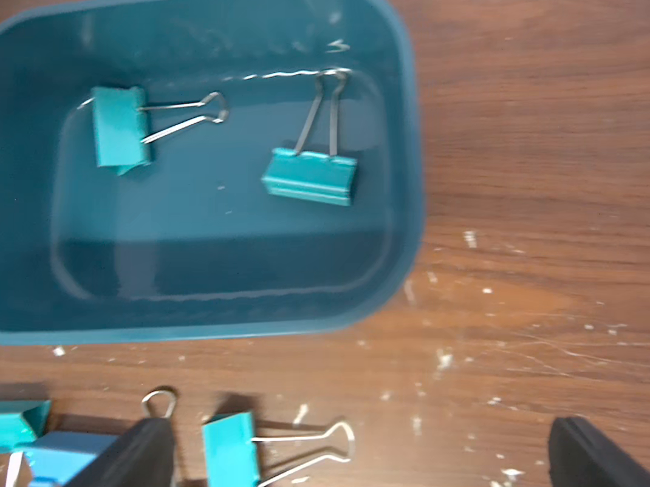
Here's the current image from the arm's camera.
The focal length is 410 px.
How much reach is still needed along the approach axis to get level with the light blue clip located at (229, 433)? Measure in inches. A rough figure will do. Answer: Around 4 inches to go.
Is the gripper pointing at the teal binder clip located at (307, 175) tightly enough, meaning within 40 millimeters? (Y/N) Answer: Y
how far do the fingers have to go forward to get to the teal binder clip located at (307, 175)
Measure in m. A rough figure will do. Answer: The teal binder clip located at (307, 175) is 0.17 meters ahead.
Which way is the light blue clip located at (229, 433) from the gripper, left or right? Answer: Left for the light blue clip located at (229, 433).
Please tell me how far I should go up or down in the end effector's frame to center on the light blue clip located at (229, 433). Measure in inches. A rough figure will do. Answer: For the arm to point straight at the light blue clip located at (229, 433), its up/down shift in the gripper frame is 5 inches down.
